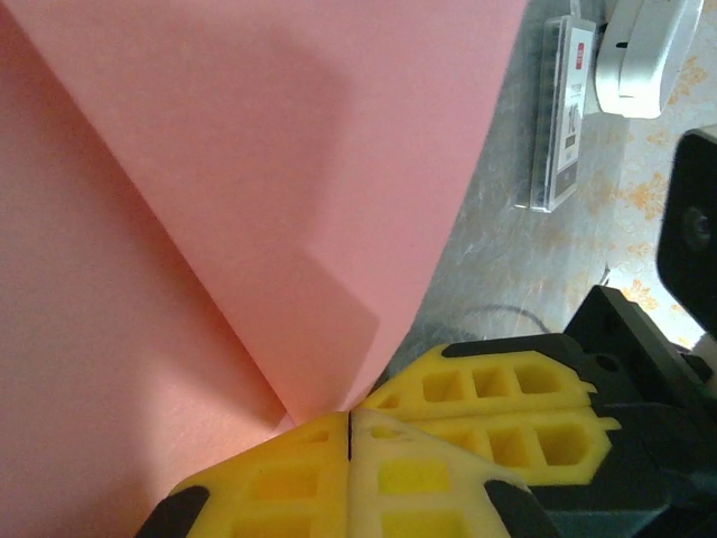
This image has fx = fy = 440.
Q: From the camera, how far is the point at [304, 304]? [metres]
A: Close to 0.079 m.
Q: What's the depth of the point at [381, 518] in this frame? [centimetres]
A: Around 5.5 cm.
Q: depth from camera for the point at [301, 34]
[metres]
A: Around 0.062 m.
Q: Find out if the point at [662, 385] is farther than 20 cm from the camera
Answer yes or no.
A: no
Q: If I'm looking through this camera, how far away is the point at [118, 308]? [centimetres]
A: 6.4 cm, roughly.
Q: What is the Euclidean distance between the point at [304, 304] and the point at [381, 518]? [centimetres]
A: Roughly 3.7 cm.
